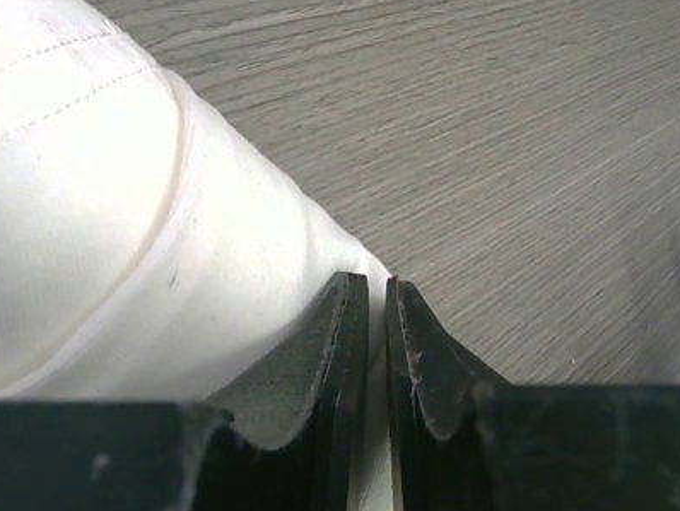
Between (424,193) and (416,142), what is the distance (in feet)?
0.054

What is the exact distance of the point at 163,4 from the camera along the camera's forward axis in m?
0.158

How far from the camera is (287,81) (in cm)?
18.0

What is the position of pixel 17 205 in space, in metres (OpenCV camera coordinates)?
(-0.051, -0.008, 0.109)

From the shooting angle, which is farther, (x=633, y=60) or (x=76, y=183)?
(x=633, y=60)

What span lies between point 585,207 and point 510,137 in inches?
2.15

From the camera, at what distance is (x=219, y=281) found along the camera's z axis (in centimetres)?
12.9

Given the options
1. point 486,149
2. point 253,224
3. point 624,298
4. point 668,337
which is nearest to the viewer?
point 253,224

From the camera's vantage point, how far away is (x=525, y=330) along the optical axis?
0.802 ft

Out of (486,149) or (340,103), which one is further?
(486,149)

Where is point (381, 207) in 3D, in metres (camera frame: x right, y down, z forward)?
(0.013, -0.015, 0.201)

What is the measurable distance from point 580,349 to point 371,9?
15.8 cm

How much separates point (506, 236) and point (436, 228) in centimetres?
3.6

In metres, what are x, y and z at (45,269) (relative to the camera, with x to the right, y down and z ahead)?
(-0.047, 0.002, 0.112)

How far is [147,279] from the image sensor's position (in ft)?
0.392

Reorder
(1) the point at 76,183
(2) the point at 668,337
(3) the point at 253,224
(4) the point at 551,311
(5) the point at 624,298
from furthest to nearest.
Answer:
(2) the point at 668,337 → (5) the point at 624,298 → (4) the point at 551,311 → (3) the point at 253,224 → (1) the point at 76,183

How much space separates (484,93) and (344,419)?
16.8 centimetres

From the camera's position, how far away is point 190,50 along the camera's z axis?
163 millimetres

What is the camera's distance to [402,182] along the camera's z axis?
0.676ft

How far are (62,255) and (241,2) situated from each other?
90 mm

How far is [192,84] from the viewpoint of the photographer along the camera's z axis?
0.163 meters

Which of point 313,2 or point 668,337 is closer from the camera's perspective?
point 313,2

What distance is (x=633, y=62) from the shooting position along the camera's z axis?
0.967 feet
